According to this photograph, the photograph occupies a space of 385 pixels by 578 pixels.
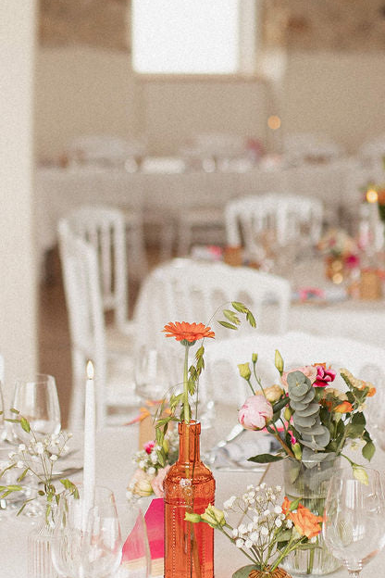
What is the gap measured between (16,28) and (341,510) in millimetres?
2753

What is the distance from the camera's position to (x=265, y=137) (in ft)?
36.2

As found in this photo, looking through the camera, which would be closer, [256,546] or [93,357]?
[256,546]

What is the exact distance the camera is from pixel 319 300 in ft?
13.1

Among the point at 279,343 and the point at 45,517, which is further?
the point at 279,343

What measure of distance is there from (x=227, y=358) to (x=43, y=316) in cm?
471

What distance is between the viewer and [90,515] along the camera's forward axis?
57.0 inches

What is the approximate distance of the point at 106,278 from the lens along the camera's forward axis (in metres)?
5.16

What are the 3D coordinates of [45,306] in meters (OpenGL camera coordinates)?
(-0.91, -0.11, -7.69)

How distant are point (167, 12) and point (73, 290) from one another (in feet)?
24.4

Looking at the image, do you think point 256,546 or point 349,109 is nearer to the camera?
point 256,546

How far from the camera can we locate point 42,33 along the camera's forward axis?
404 inches

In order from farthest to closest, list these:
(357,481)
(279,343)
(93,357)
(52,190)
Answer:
(52,190), (93,357), (279,343), (357,481)

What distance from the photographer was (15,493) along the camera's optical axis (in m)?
2.06

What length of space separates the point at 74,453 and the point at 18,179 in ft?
6.22

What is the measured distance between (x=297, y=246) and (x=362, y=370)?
222 cm

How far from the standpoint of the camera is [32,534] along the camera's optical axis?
1.70 m

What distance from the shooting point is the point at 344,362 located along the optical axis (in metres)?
2.67

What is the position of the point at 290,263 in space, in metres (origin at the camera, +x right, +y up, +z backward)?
(0.36, 0.09, -4.50)

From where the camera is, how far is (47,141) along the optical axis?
409 inches

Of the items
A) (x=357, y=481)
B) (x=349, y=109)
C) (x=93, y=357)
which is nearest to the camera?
(x=357, y=481)

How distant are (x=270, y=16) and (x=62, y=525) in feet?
32.4

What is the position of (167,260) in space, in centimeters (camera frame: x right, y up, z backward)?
(-18, 21, -886)
